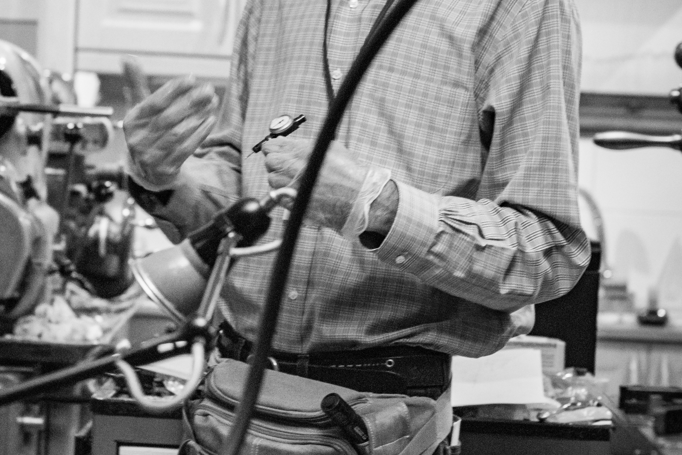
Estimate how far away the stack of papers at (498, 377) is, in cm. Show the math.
Opposite edges: (452, 378), (542, 375)
Actual size ≈ 12.9 cm
Apparent size = √((542 − 452)² + (378 − 375)²) = 90 px
Focal length ≈ 1540 px
Distance = focal length × actual size ÷ apparent size = 1540 × 12.9 ÷ 90 = 220.7 cm
